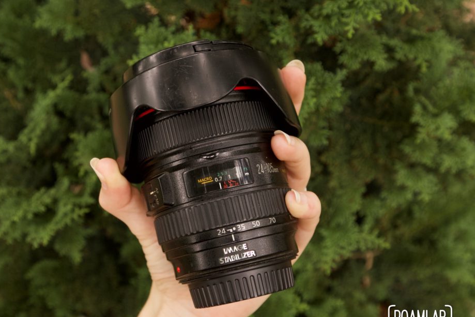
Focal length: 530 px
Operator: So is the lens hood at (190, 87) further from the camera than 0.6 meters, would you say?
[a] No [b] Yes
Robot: a
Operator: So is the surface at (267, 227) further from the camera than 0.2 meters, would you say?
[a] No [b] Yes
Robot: b
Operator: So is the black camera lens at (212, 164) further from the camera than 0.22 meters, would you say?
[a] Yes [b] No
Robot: a
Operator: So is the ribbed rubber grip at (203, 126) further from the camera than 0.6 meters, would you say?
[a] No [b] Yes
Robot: a
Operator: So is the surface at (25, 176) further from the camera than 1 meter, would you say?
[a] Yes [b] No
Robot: b
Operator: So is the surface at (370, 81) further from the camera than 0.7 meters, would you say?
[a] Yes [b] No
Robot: b
